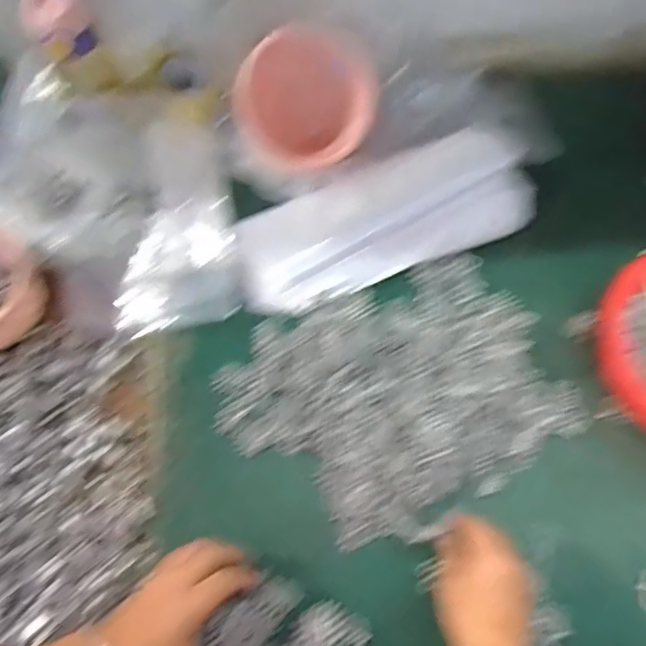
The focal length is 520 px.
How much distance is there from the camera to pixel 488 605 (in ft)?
1.289

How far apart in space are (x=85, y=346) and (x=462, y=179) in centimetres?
48.8

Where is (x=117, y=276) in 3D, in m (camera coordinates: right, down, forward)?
(-0.252, -0.057, 0.639)

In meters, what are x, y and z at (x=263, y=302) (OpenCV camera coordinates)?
(-0.067, -0.023, 0.584)

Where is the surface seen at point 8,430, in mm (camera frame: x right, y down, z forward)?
(-324, 110, 537)

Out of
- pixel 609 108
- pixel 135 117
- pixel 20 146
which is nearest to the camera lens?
pixel 20 146

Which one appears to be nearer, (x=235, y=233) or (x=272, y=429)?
(x=272, y=429)

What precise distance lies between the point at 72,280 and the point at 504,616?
576 mm

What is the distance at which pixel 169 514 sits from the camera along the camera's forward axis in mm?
526

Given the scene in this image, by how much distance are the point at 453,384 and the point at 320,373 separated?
0.450ft

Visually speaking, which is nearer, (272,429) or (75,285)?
(272,429)

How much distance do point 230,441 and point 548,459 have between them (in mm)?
327

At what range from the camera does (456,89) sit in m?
0.653

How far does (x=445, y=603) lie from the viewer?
0.407m

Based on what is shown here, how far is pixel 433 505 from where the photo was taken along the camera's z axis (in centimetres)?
51.5

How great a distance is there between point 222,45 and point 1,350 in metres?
0.457

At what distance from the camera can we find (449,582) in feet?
1.362

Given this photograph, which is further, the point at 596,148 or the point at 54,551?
the point at 596,148

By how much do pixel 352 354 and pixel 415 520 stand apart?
176 millimetres

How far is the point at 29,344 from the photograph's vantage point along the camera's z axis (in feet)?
1.984

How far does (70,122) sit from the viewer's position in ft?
2.114

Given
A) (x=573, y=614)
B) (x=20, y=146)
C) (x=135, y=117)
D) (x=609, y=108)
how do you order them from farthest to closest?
(x=135, y=117)
(x=609, y=108)
(x=20, y=146)
(x=573, y=614)

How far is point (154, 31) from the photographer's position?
2.610 feet
